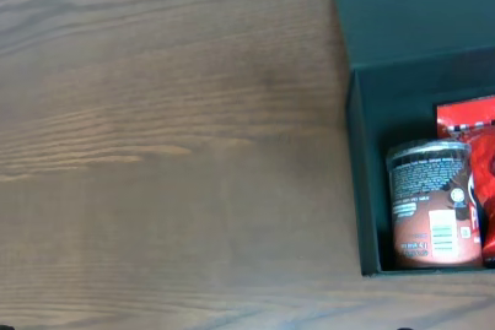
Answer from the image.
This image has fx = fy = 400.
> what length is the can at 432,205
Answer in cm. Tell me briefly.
Judging from the image, the can at 432,205 is about 10.2 centimeters long.
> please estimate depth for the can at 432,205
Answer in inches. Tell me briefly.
From where the picture was taken, the can at 432,205 is about 12.5 inches away.
